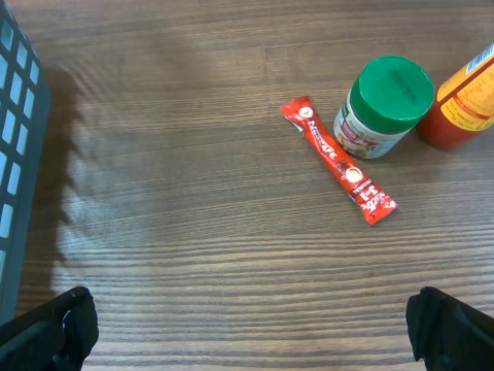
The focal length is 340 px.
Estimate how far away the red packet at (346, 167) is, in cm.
35.6
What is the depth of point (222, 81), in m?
0.38
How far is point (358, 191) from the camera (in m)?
0.33
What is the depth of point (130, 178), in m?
0.34
